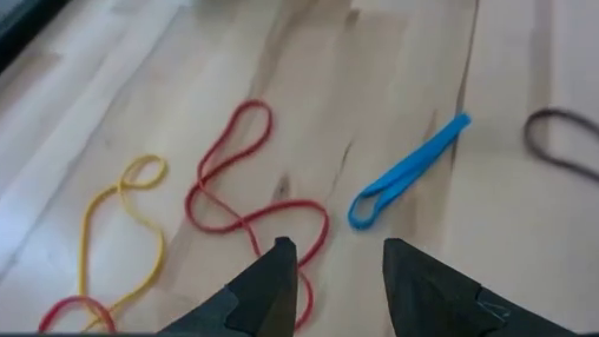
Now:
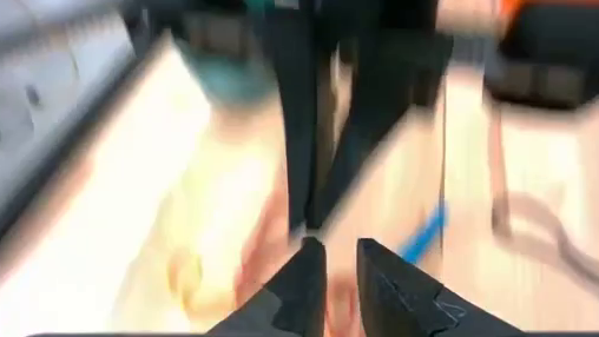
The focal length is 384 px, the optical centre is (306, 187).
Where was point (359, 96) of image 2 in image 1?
moved
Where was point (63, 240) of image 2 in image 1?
[4, 133]
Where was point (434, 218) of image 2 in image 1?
[448, 133]
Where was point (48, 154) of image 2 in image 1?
out of view
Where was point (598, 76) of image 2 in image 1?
moved
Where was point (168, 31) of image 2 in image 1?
out of view
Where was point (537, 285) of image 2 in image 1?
[574, 225]
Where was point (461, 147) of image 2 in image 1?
[495, 50]
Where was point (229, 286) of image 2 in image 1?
[181, 196]
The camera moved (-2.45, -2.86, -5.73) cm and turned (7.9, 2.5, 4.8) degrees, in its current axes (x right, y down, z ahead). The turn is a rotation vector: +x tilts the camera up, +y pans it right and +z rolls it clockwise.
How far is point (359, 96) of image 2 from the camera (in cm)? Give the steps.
In image 1: it moved, so can't triangulate
Depth ≈ 14.0 cm
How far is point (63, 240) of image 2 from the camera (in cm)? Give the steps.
In image 1: (4, 133)
Lens distortion: small
Without the rotation = (4, 133) rotated by (-7.9, -2.5, -4.8) degrees = (-24, 212)
Shift in x = -24 - 63 = -87 px
Pixels from centre = -24 - 306 = -330 px
Depth = (focal length × move right - pixels from centre × move ahead) / shift = (384 × (-2.45) - (-330) × (-5.73)) / (-87) = (-940.8 - 1890.9) / (-87) = -2831.7 / (-87) = 32.5 cm
